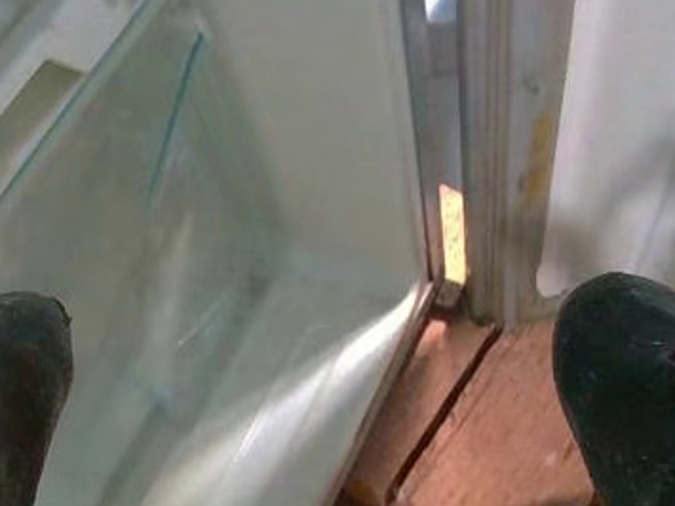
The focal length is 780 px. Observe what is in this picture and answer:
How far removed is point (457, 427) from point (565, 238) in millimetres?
147

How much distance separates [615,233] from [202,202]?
7.11 inches

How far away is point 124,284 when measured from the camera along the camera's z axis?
328 millimetres

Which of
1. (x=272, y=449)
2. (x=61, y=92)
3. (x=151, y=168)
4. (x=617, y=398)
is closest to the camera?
(x=617, y=398)

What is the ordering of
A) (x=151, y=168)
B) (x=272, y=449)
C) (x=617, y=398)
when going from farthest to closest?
1. (x=272, y=449)
2. (x=151, y=168)
3. (x=617, y=398)

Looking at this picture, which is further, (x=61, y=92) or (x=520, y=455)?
(x=520, y=455)

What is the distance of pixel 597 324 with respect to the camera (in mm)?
93

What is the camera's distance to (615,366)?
0.087 metres

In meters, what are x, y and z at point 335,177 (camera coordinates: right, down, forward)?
(-0.002, -0.036, 0.380)

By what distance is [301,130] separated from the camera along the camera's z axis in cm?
35.5

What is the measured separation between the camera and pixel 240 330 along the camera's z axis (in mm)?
432

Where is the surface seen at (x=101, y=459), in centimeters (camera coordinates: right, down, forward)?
(-11.4, 10.0, 35.8)

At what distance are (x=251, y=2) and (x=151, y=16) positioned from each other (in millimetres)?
38

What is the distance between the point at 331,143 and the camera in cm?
35.4

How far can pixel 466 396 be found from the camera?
18.02 inches

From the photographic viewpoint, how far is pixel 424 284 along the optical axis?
0.438 metres

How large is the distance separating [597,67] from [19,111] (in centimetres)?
18.5

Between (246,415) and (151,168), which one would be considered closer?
(151,168)

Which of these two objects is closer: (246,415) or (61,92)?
(61,92)

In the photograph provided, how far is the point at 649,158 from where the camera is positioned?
0.281 metres

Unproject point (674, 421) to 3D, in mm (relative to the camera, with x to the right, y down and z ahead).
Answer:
(32, 16, 77)

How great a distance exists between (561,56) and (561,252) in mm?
122

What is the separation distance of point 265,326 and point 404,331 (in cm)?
7.7
